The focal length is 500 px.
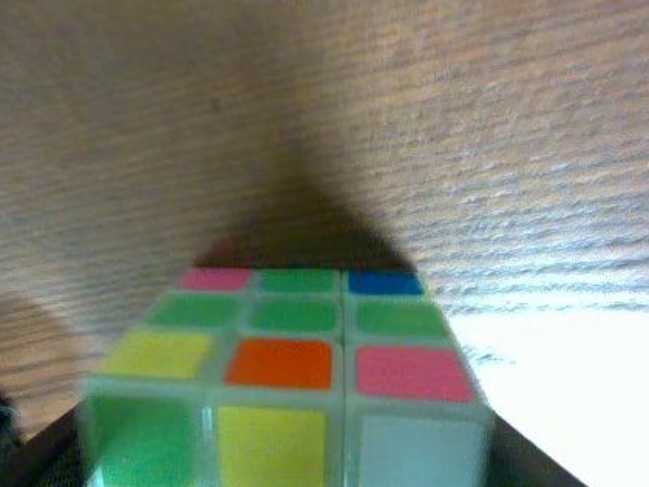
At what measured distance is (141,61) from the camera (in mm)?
109

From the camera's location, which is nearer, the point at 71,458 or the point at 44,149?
the point at 71,458

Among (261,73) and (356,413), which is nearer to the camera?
(356,413)

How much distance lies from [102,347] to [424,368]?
8.7 centimetres

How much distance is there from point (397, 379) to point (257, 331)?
0.086 feet

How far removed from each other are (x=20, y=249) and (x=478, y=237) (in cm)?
11.3

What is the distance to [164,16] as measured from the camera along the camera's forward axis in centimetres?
10.7

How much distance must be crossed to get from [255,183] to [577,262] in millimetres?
75

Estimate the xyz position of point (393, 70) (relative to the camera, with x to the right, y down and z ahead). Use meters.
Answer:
(0.015, -0.037, 0.110)

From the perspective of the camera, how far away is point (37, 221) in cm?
11.9

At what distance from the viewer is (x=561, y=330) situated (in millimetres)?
124

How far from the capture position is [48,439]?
69mm

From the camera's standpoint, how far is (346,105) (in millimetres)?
112

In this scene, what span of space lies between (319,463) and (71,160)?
0.295ft

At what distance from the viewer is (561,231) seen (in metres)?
0.118

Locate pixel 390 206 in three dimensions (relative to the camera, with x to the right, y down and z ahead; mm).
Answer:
(15, -9, 117)

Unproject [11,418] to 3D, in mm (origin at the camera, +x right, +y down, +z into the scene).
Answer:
(-88, 49, 132)

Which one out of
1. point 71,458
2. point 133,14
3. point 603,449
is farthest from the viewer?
point 603,449

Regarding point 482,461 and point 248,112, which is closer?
point 482,461

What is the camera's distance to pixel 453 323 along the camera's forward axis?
0.124 meters

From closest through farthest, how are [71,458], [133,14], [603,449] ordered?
[71,458] → [133,14] → [603,449]

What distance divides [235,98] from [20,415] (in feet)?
0.351

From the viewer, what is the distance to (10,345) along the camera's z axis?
0.128m
